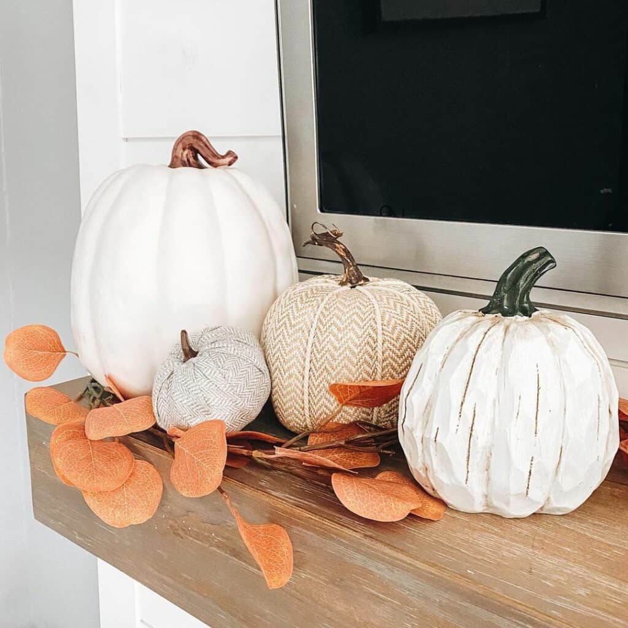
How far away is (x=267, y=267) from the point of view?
2.04 ft

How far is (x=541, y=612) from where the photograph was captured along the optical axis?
35 cm

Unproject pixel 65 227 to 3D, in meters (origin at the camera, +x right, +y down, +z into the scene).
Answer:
(-0.45, -0.16, 1.29)

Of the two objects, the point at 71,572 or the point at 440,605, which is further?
the point at 71,572

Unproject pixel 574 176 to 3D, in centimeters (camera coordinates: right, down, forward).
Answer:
(20, -10, 54)

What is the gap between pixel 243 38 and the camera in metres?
0.81

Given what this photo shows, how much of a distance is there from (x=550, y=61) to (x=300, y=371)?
30 cm

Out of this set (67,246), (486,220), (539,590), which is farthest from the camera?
(67,246)

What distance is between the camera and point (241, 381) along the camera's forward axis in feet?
1.65

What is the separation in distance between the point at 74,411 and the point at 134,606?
24.5 inches

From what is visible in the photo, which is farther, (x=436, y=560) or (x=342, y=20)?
(x=342, y=20)

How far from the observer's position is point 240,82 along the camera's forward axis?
82 cm

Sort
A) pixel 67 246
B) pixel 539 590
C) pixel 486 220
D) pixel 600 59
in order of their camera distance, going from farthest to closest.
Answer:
pixel 67 246, pixel 486 220, pixel 600 59, pixel 539 590

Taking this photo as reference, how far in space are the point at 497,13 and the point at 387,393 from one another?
12.2 inches

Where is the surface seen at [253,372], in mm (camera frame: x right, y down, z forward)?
(-44, 42, 513)

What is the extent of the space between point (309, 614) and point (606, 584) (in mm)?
187

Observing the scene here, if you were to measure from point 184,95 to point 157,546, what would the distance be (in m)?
0.56

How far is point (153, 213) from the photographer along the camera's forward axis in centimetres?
58

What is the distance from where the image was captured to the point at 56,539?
1441 mm

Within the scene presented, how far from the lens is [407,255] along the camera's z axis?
675 millimetres

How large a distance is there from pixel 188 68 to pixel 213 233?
0.37 metres

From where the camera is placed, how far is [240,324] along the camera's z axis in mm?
613
